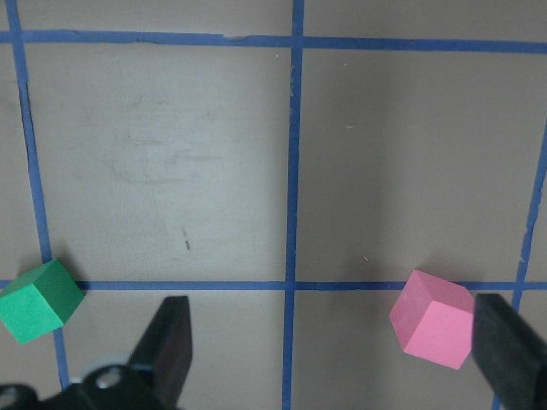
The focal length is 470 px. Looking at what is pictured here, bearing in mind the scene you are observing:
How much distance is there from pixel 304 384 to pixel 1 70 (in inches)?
16.86

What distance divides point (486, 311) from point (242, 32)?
1.102ft

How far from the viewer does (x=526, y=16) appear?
0.394 m

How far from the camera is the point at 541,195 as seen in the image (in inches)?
17.65

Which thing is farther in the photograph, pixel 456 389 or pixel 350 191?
pixel 456 389

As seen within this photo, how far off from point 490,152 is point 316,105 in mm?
171

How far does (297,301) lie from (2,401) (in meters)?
0.406

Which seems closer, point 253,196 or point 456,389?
point 253,196

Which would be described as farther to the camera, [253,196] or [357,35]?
[253,196]

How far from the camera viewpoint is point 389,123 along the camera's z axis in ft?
1.401

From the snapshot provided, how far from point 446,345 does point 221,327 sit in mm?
225

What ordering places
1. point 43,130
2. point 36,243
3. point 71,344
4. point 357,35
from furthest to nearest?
1. point 71,344
2. point 36,243
3. point 43,130
4. point 357,35

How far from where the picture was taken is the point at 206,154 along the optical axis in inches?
17.29

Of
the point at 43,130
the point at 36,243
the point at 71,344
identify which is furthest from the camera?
the point at 71,344

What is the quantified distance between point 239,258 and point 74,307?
6.45 inches

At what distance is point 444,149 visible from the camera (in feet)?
1.426

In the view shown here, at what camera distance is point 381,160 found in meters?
0.439

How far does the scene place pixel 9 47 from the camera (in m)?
0.409

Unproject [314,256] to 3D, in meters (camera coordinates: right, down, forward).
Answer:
(0.041, 0.051, 0.473)

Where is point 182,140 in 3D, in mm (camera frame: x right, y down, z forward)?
(-83, -59, 435)

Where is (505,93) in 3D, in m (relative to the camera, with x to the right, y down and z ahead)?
(0.211, -0.102, 0.417)

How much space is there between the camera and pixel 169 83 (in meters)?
0.418

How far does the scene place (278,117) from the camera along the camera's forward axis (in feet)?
1.400
